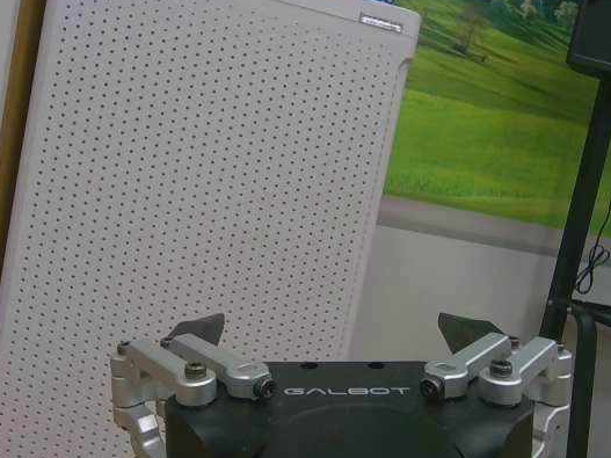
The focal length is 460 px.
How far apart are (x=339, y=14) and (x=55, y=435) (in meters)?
0.776

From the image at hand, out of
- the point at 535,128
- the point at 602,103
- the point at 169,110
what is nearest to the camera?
the point at 169,110

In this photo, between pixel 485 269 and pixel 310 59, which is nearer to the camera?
pixel 310 59

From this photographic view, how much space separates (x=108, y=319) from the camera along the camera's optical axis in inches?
27.23

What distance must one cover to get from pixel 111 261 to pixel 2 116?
0.249 m

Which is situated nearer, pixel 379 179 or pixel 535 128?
pixel 379 179

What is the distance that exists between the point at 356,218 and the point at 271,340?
0.775 ft

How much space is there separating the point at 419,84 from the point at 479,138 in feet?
0.744

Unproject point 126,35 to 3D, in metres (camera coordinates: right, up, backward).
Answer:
(-0.255, 0.277, -0.643)

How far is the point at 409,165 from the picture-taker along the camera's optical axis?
1223mm

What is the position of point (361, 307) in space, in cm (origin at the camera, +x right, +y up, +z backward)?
(15.2, -21.5, -125.2)

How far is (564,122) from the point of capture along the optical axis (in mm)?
1268

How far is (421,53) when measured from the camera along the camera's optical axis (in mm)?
1181

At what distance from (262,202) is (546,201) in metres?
0.958

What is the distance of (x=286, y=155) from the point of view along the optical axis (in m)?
0.699

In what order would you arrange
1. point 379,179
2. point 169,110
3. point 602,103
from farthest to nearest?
point 602,103 → point 379,179 → point 169,110

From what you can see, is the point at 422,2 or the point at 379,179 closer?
the point at 379,179

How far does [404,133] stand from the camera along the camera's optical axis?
1.200 metres

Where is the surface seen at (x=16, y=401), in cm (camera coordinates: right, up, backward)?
(-43.3, -25.9, -68.9)

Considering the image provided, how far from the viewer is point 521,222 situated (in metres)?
1.288

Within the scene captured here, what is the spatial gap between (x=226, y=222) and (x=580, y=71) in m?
0.909

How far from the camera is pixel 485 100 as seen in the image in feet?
4.033

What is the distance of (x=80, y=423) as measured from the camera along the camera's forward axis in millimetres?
706
